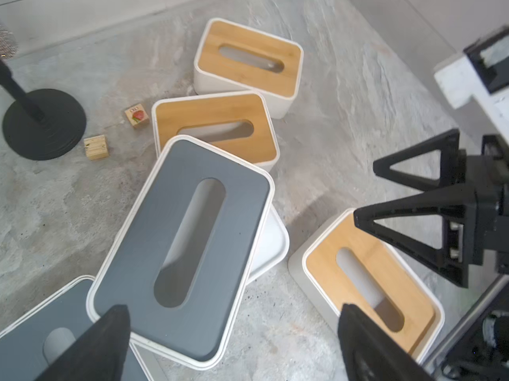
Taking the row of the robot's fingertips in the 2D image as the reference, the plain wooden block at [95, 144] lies above it.
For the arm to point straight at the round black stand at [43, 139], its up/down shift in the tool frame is 6.0 centimeters down.
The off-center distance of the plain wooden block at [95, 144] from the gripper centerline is 21.2 centimeters to the left.
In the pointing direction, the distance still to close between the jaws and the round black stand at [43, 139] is 30.3 centimeters.
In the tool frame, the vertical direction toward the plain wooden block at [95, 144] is down.
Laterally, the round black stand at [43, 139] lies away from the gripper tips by 28.6 centimeters to the left.
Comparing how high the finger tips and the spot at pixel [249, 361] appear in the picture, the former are higher.
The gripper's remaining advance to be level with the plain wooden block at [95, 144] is 30.6 centimeters.
